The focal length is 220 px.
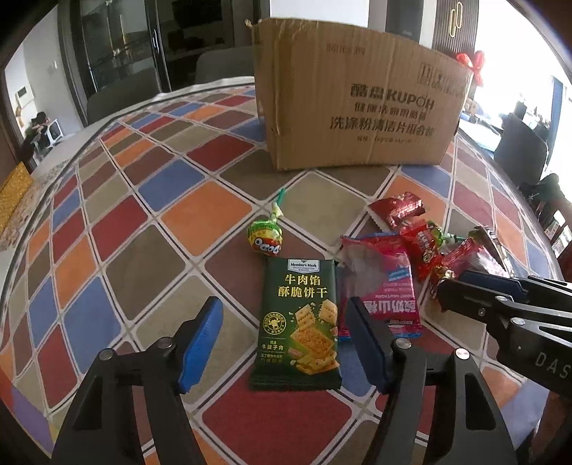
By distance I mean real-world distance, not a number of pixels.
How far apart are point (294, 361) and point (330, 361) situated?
0.020 m

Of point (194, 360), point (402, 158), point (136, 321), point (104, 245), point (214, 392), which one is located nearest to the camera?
point (194, 360)

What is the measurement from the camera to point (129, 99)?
21.59 inches

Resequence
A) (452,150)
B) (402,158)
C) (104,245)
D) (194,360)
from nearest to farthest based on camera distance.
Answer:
(194,360) < (104,245) < (402,158) < (452,150)

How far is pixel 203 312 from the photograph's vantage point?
0.097 metres

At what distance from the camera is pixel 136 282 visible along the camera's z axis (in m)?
0.148

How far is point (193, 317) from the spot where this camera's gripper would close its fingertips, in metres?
0.062

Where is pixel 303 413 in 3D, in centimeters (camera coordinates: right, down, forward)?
(1.2, 9.8, 9.8)

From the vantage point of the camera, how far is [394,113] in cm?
16.5

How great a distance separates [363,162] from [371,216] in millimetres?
79

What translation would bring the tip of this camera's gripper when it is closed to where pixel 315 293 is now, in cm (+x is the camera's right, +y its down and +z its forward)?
(2.0, -0.4, 0.1)

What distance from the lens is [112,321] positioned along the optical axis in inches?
4.98

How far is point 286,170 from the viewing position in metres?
0.210

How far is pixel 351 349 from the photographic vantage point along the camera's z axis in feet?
0.394

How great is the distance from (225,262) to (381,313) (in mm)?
114

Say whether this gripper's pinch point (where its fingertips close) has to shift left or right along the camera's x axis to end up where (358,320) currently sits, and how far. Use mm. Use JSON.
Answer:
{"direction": "right", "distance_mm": 35}

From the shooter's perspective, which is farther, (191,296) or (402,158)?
(402,158)

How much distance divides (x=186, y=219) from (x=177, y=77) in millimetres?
3437

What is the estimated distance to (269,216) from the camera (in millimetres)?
183

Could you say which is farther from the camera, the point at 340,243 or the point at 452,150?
the point at 452,150

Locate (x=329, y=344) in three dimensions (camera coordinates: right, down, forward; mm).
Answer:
(26, 57, 114)

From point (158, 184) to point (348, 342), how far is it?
0.242 metres

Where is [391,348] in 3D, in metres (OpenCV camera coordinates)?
(0.041, 0.040, 0.069)

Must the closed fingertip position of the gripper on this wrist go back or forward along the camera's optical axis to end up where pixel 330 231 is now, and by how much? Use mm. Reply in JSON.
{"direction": "forward", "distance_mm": 42}

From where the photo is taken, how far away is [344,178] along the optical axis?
21.2cm

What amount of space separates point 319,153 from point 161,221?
164 mm

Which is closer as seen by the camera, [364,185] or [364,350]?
[364,350]
